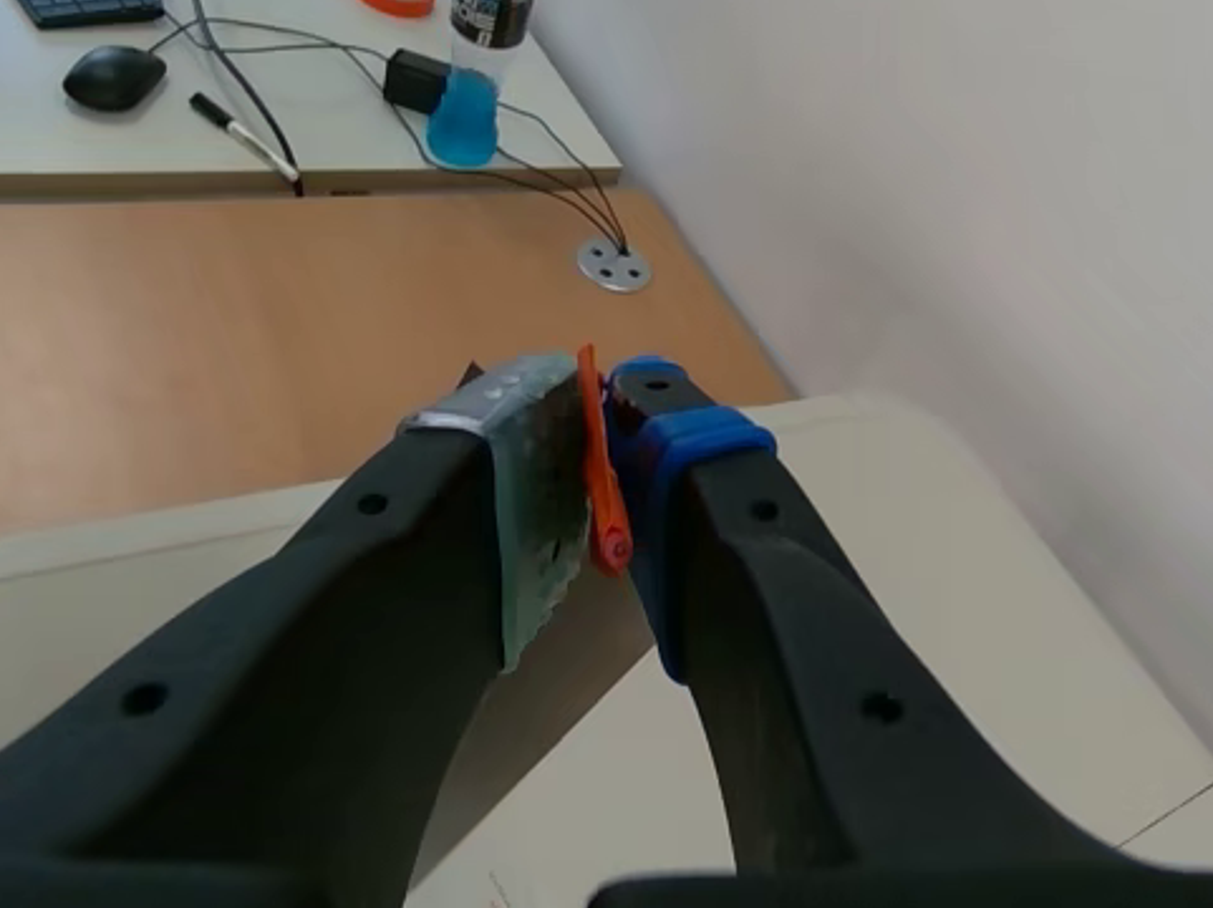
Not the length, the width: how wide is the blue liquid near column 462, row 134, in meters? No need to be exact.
0.06 m
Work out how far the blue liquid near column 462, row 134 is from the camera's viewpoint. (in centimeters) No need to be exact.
97 cm
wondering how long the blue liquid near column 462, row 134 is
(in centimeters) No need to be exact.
9 cm
